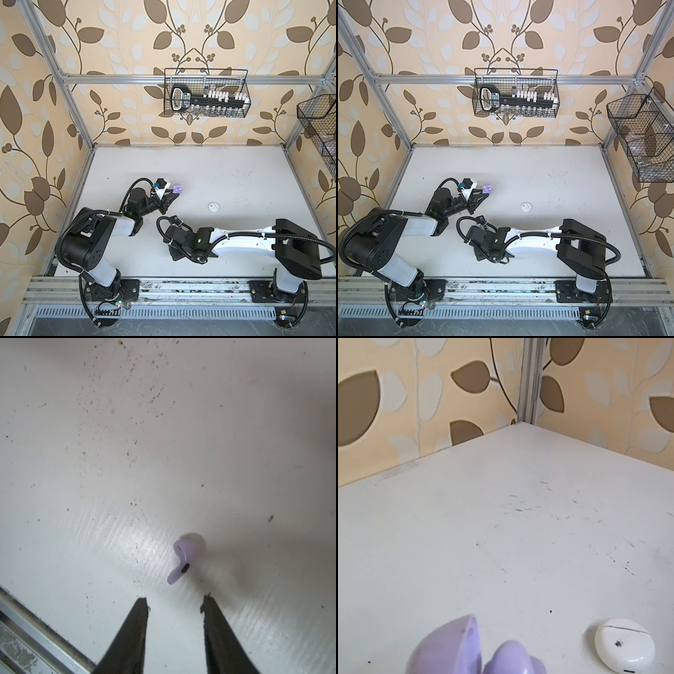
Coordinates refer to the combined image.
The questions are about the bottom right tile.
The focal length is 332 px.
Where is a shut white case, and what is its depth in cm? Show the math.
Pixel: (626, 646)
Endpoints: (594, 646), (655, 646)
Span in the image = 655 - 594 = 61 px
Actual span ~ 5.0 cm
Distance = focal length * actual span / span in the image = 332 * 5.0 / 61 = 27.2 cm
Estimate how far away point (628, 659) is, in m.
0.262
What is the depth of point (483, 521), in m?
0.428
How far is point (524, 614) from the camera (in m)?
0.314
